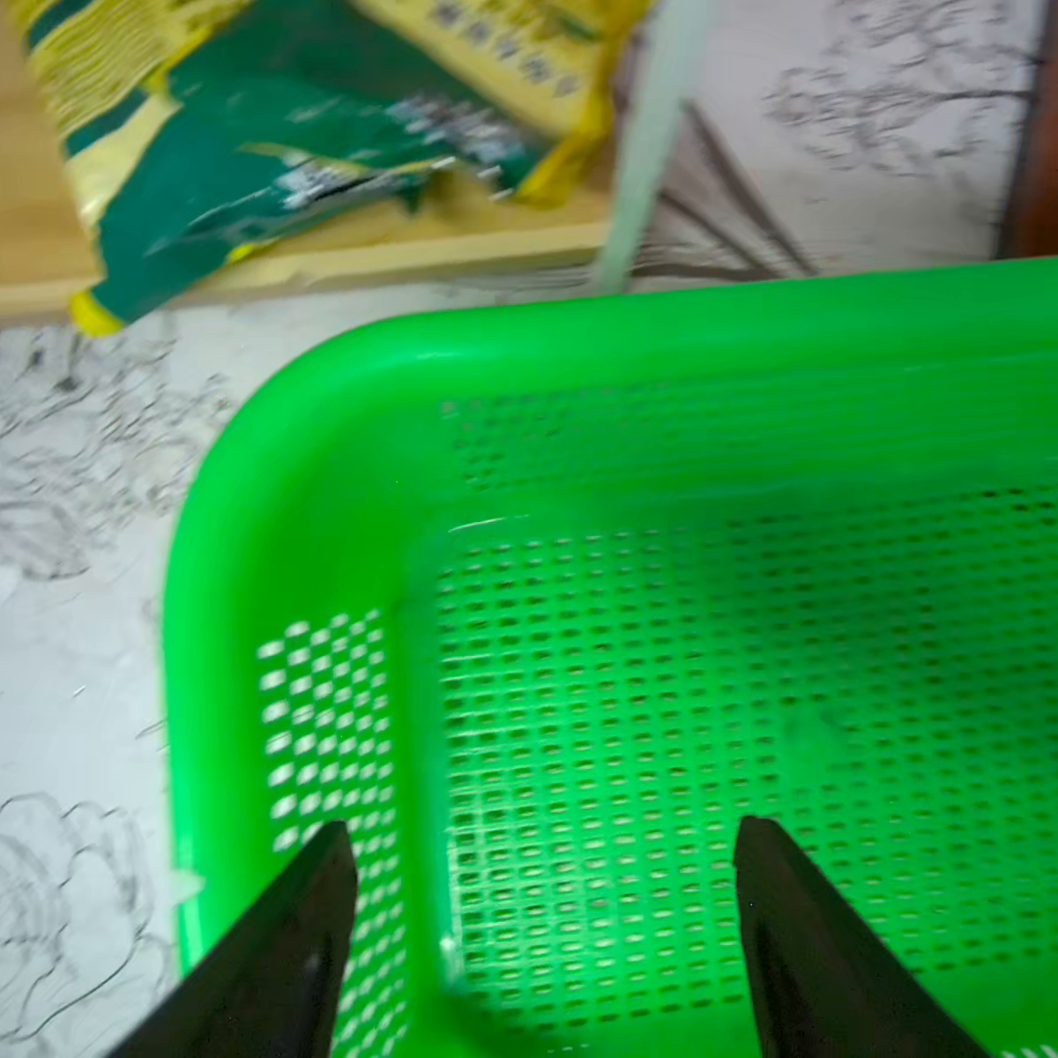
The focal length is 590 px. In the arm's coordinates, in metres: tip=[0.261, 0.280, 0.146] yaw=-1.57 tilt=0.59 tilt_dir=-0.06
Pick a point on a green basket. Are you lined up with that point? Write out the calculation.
Green basket: pixel (938, 567)
Spot straight below the gripper: (540, 707)
Offset right in the image: about 0.160 m
Offset up in the image: about 0.051 m
Image right, in the arm's axes = (cos(yaw), sin(yaw)) = (cos(-1.57), sin(-1.57)) = (0.001, -1.000)
Image up, in the arm's axes = (-sin(yaw), cos(yaw)) = (1.000, 0.001)
Move = offset right * image right + offset up * image up = 0.160 * (0.001, -1.000) + 0.051 * (1.000, 0.001) = (0.051, -0.160) m
Target = tip + move = (0.261, 0.280) + (0.051, -0.160) = (0.312, 0.120) m
Length of the move = sqrt(0.051^2 + (-0.160)^2) = 0.168 m
Lined up (within 0.02 m)? 0.168 >= 0.02, so no
